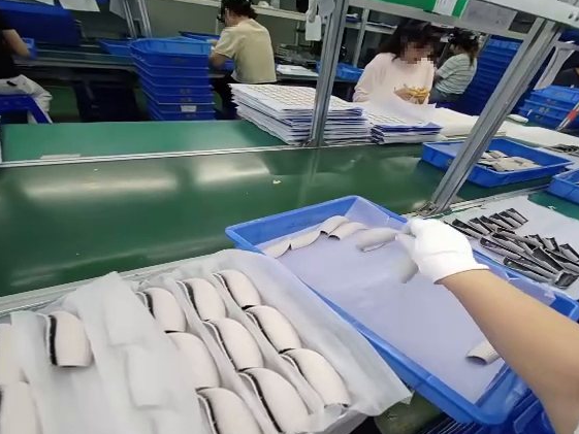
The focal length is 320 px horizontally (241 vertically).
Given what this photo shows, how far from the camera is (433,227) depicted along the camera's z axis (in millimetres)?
448

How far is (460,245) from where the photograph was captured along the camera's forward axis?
1.412ft

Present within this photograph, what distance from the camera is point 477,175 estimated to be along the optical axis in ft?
3.771

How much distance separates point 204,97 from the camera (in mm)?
2527

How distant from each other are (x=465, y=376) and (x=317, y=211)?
1.665 feet

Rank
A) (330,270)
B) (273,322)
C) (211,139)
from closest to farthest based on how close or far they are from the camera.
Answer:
(273,322), (330,270), (211,139)

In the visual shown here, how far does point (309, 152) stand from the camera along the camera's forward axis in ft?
4.309

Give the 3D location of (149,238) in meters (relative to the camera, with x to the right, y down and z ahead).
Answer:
(-0.692, 0.154, 1.696)

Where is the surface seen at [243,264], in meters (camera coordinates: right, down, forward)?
(-0.073, 0.103, 0.522)

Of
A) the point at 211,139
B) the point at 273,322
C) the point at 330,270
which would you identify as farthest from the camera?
the point at 211,139

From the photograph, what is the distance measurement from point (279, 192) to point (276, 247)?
91.2 cm

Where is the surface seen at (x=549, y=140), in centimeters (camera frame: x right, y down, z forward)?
(143.0, -55.0, 176.9)

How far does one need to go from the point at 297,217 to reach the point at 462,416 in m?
0.535

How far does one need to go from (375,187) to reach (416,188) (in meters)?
0.250

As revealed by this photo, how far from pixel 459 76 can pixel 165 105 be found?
2810 millimetres

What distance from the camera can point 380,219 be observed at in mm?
735

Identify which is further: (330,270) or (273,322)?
(330,270)

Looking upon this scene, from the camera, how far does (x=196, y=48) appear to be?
7.282ft

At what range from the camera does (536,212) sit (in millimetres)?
959

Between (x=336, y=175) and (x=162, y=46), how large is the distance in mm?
1556

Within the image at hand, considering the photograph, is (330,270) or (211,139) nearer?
(330,270)

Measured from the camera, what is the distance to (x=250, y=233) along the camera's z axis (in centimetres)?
62.1
